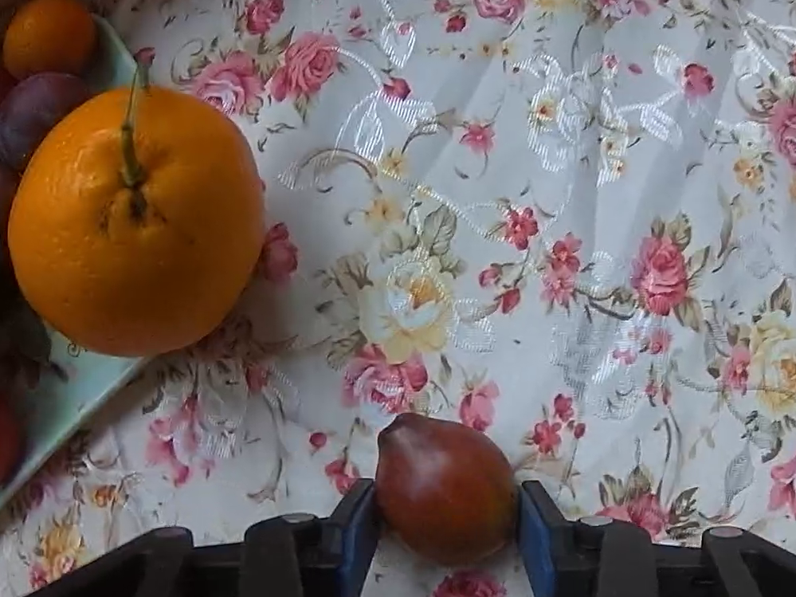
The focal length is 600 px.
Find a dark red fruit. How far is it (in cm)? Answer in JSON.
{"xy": [445, 493], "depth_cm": 11.8}
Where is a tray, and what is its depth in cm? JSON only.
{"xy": [64, 391], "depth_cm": 16.1}
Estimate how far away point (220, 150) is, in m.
0.112
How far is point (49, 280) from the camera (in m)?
0.100
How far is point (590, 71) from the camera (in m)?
0.176
